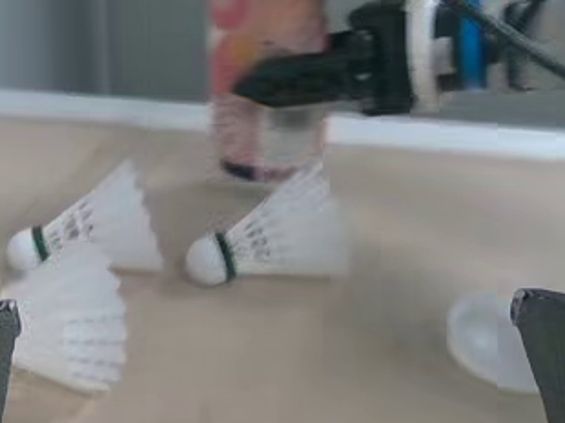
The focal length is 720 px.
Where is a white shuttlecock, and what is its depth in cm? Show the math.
Location: (110, 217)
Edge pixels: (7, 257), (148, 214)
Apparent size = sqrt((148 - 7)**2 + (257 - 214)**2) = 147 px
Actual size ~ 7.5 cm
Distance from the camera = focal length * actual size / apparent size = 720 * 7.5 / 147 = 36.7 cm
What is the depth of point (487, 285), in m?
0.36
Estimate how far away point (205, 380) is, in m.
0.29
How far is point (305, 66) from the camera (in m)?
0.39
